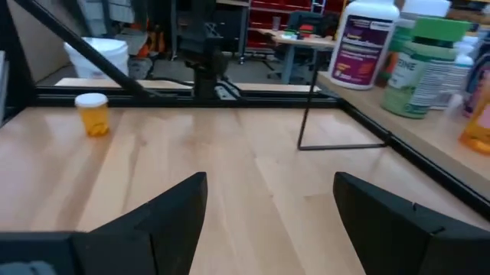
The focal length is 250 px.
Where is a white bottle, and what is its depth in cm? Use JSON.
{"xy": [370, 15], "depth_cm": 28.4}
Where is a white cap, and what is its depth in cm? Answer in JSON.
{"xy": [93, 99], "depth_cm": 40.3}
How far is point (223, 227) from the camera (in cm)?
29.3
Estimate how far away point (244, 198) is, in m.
0.337
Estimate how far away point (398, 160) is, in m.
0.466
